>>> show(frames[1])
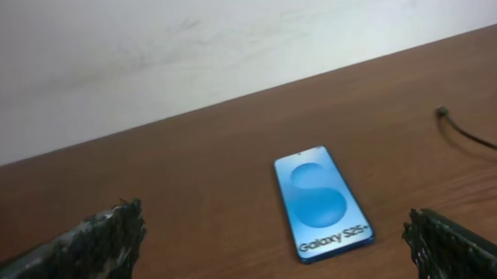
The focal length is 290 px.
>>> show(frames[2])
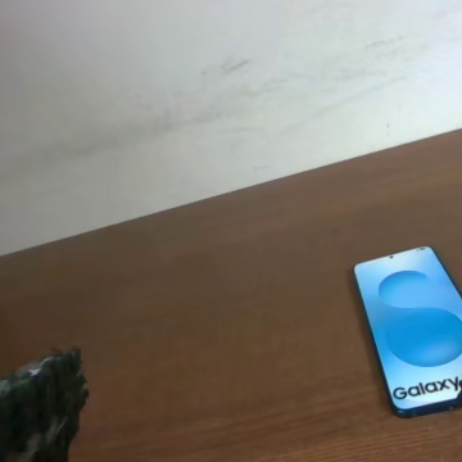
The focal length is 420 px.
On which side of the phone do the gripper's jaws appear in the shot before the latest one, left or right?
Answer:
Left.
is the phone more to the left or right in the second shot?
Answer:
Right.
